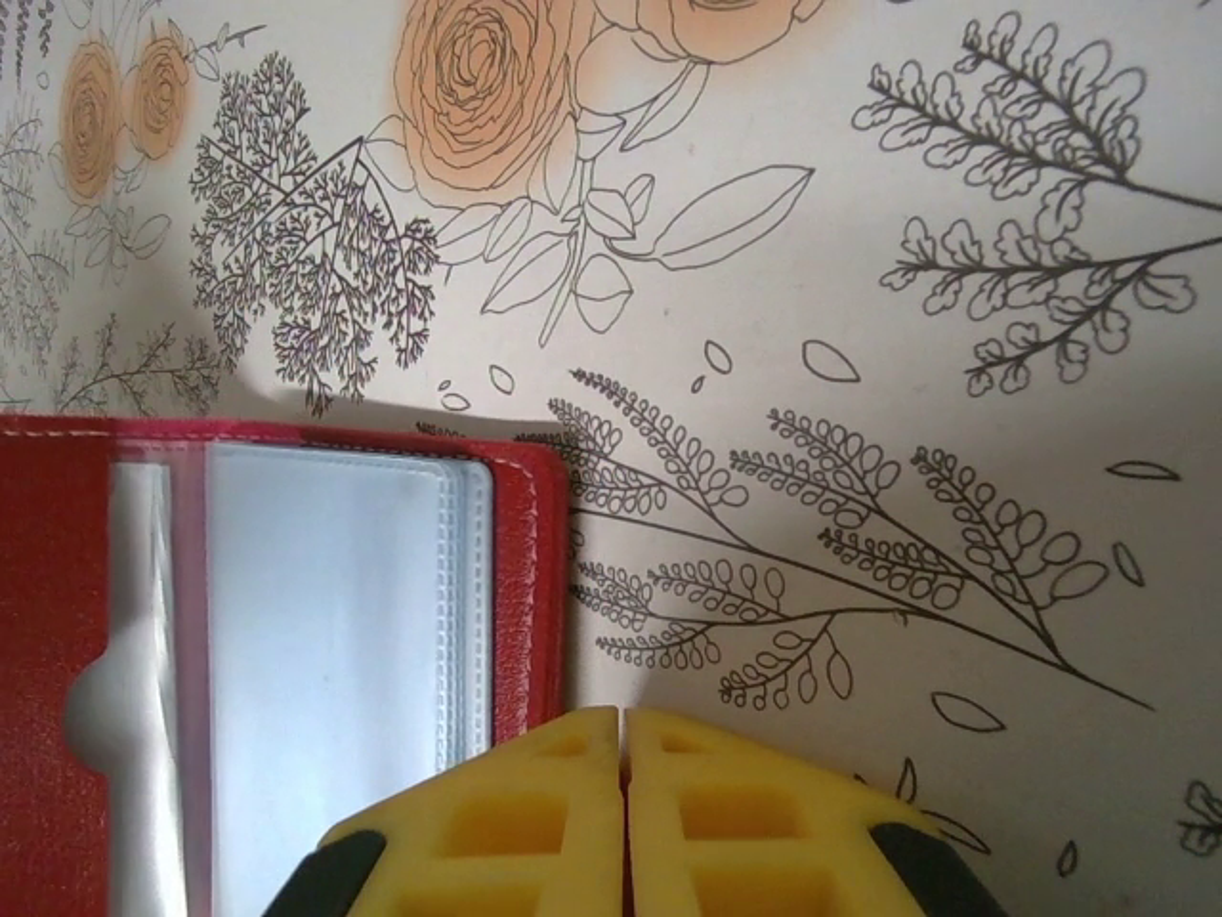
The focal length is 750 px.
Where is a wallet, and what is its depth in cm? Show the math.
Pixel: (270, 625)
Opposite edges: (283, 426), (283, 872)
Apparent size = 872 - 426 = 446 px
True size ≈ 7.7 cm
Depth = focal length · true size / apparent size = 750 · 7.7 / 446 = 12.9 cm
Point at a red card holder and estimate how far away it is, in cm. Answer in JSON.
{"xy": [58, 459], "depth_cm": 13.2}
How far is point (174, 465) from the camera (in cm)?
13.4
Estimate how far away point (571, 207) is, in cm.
9.7
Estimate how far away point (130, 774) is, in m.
0.14
